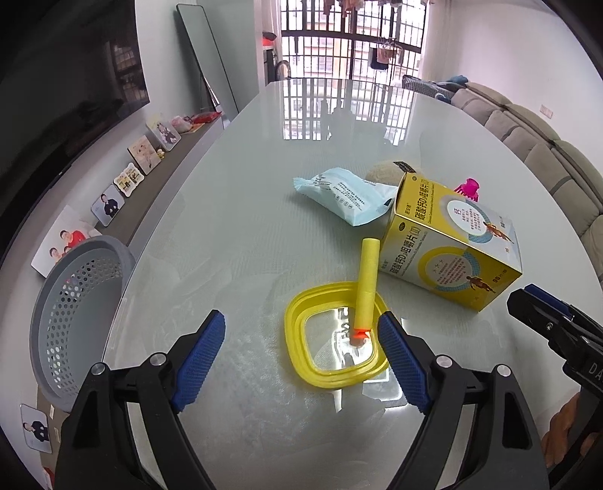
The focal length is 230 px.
Query: Who is nearer to the camera, pixel (171,100) or pixel (444,170)?
Result: Pixel (444,170).
Query: Estimate the camera's range to pixel (297,75).
Result: 290.5 cm.
Query: From this vantage point, how far off is pixel (184,367)?
Result: 6.7 cm.
